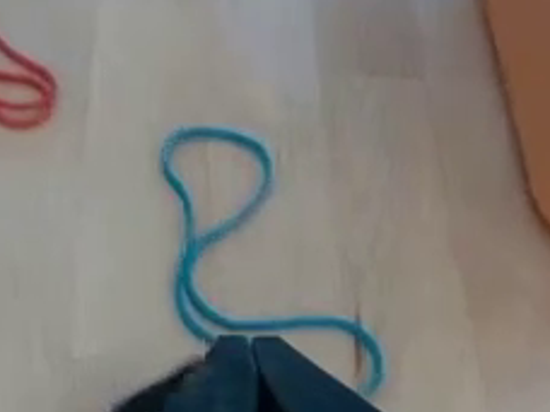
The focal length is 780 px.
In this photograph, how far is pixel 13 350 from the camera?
0.771ft

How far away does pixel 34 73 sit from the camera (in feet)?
0.972

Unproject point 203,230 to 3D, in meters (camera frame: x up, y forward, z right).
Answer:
(-0.009, 0.278, -0.026)

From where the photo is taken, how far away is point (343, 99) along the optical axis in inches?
12.98

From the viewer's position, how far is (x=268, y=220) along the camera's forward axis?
28.8 centimetres

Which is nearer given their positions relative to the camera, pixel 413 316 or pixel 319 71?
pixel 413 316

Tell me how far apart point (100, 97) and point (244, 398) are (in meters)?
0.233

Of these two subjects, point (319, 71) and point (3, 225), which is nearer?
point (3, 225)

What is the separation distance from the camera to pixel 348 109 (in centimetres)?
32.7

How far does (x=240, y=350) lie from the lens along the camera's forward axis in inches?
3.96

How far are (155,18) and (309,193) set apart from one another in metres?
0.102

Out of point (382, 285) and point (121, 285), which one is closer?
point (121, 285)

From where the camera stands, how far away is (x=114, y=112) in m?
0.296

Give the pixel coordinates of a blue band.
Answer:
(196, 246)

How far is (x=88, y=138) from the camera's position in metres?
0.286

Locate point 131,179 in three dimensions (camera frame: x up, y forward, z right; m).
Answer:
(0.010, 0.281, -0.053)

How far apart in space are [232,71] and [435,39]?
9.8 cm

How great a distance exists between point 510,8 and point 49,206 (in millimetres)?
207
